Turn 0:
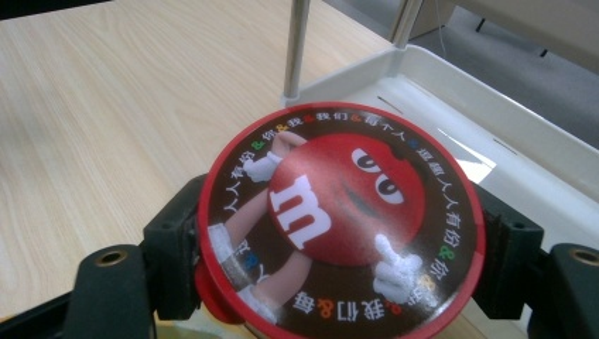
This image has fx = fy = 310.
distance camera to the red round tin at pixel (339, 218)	2.9 inches
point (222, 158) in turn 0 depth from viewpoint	3.2 inches
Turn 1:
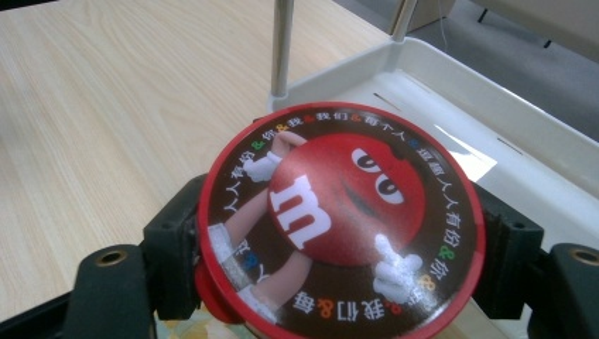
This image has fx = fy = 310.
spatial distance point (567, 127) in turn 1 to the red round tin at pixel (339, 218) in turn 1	11.5 inches
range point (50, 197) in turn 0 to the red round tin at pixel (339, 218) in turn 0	11.7 inches
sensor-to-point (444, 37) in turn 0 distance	65.3 inches
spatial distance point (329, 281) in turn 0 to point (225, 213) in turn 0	1.1 inches
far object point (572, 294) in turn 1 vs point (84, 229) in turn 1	Point (84, 229) in turn 1
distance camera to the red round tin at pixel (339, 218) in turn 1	2.9 inches
